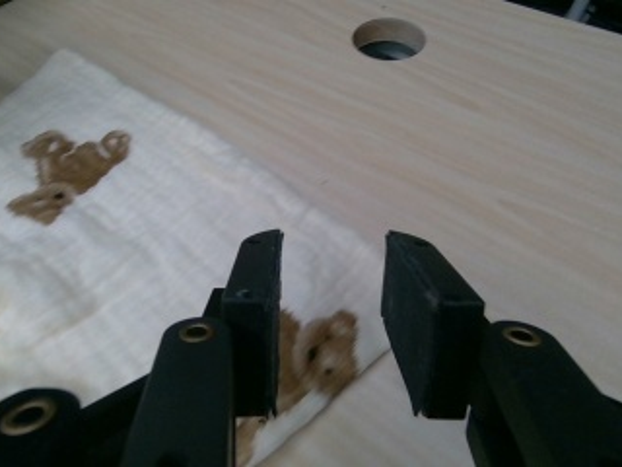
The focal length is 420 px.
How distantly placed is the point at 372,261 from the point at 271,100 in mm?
125

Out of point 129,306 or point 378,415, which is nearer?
point 378,415

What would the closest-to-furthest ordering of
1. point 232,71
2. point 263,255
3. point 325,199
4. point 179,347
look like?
point 179,347
point 263,255
point 325,199
point 232,71

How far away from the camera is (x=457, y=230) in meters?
0.206

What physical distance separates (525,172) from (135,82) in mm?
243

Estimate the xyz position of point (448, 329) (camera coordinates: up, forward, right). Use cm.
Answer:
(-1.6, 7.3, 2.3)

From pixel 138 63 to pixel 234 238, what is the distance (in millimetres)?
164

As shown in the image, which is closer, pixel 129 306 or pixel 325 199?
pixel 129 306

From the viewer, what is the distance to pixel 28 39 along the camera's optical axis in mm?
305

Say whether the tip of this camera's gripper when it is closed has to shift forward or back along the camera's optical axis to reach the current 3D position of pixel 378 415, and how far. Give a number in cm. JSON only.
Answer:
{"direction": "forward", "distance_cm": 5.0}

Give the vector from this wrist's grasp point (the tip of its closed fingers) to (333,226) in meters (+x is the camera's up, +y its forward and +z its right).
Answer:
(0.010, 0.096, 0.007)

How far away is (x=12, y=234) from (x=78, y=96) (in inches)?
4.18

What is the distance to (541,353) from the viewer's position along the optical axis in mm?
65

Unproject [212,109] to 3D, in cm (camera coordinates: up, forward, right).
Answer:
(7.6, 25.7, -6.0)

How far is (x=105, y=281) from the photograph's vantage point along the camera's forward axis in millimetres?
196

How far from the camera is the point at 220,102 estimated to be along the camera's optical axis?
0.260 metres

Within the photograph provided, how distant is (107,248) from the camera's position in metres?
0.205

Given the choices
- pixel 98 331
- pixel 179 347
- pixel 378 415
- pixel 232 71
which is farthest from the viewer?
pixel 232 71

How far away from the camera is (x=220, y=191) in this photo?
222 millimetres

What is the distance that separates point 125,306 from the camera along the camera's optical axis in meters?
0.189

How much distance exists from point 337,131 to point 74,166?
5.97 inches

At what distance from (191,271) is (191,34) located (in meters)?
0.194

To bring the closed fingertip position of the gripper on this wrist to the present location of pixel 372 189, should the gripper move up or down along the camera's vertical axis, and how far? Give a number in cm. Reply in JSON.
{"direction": "up", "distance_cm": 2.9}

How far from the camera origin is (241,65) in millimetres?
279

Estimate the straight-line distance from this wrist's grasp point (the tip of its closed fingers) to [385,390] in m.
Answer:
0.081

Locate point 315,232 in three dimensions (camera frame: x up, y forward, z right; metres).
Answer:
(0.000, 0.207, 0.002)
